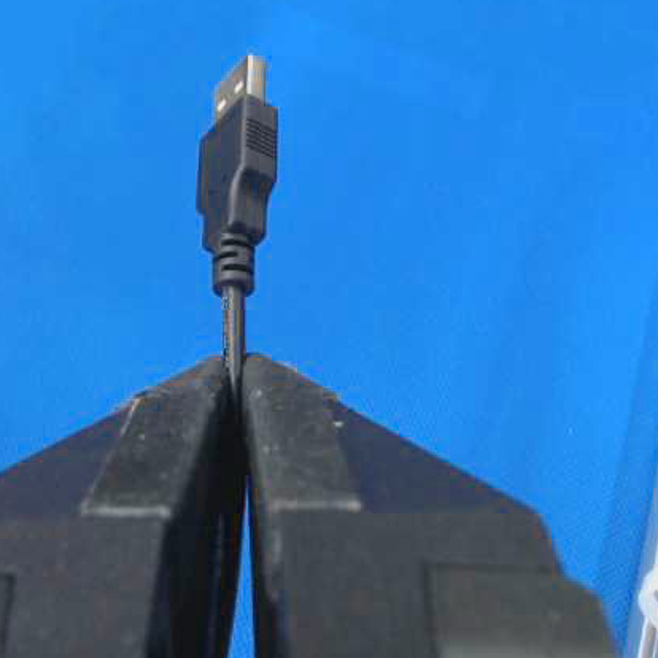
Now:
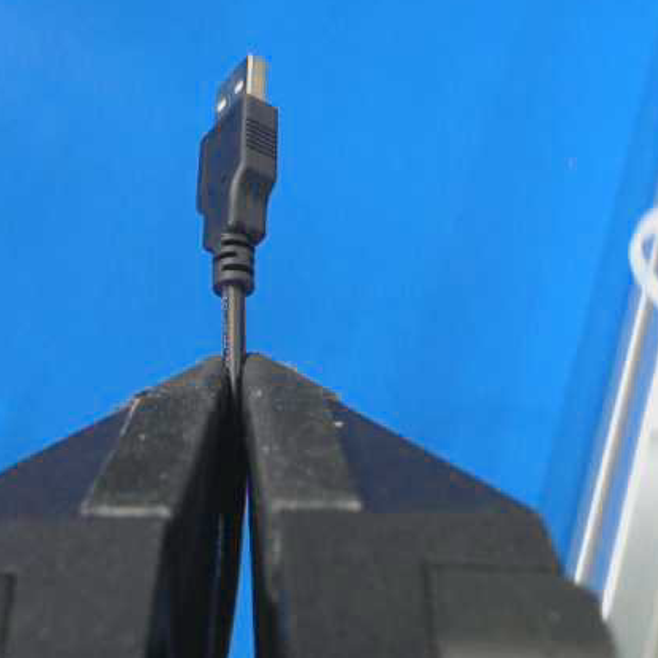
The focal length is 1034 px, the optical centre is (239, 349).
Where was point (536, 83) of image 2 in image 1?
[532, 336]
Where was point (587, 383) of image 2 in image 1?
out of view
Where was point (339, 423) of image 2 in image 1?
on the gripper
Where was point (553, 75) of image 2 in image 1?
[550, 327]
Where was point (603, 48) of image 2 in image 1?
[601, 296]
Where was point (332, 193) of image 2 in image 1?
hidden
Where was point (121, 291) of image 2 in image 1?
hidden
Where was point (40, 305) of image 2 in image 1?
hidden
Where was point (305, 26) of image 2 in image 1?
[294, 273]
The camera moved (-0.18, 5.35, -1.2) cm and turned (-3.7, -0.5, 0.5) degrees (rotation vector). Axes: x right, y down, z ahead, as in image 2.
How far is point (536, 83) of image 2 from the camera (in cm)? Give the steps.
In image 1: (532, 336)
Lens distortion: small
With the camera's turn undone = (532, 336) rotated by (3.7, 0.5, -0.5) degrees = (542, 266)
Shift in y = 266 - 83 = 183 px
Pixels from centre = 266 - 349 = -83 px
Depth = (focal length * move down - pixels from centre * move ahead) / shift = (1034 * 5.35 - (-83) * (-1.2)) / 183 = (5531.9 - 99.6) / 183 = 5432.3 / 183 = 29.7 cm
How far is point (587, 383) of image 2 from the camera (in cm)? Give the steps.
In image 1: out of view, so can't triangulate
Depth by eye ~ 26.0 cm
